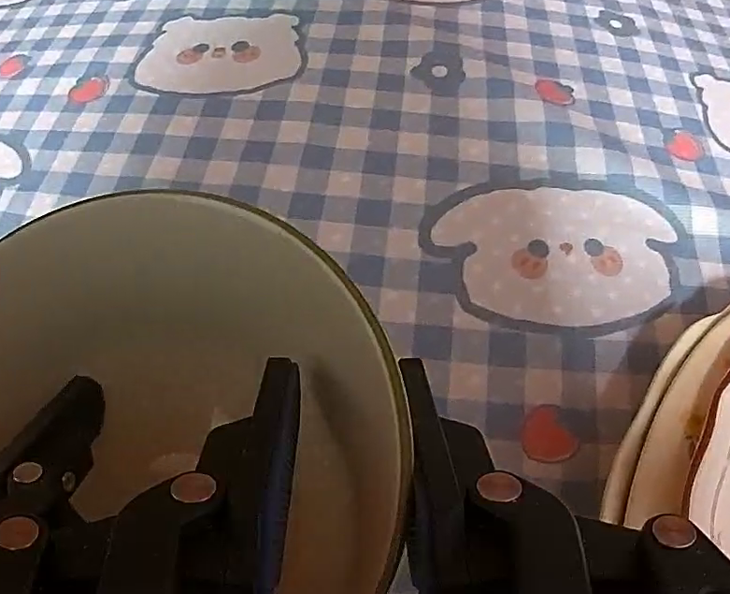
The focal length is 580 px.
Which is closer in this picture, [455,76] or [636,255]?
[636,255]

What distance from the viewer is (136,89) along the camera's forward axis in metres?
0.281

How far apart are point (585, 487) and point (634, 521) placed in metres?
0.046

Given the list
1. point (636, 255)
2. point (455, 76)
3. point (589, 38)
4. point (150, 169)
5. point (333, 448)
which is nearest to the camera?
point (333, 448)

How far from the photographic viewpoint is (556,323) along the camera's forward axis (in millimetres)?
218

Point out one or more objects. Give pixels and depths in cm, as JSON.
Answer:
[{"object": "bench", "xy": [533, 116], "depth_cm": 26.9}, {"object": "plate", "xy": [120, 340], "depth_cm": 13.8}]

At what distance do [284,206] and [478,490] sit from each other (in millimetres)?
185

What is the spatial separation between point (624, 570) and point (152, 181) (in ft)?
0.801

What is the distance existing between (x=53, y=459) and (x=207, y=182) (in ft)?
0.543

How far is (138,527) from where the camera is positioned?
0.069m

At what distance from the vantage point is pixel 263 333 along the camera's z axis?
0.123 metres

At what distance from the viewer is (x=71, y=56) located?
299 millimetres

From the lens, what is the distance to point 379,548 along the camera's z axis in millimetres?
83

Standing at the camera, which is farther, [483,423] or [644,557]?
[483,423]

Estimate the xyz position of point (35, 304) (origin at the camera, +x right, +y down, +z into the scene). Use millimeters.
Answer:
(-83, 4, 128)

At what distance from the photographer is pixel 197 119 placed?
270 mm

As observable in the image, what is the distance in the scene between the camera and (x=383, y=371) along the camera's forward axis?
0.097 metres

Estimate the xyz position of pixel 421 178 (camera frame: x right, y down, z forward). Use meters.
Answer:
(0.025, -0.052, 0.252)
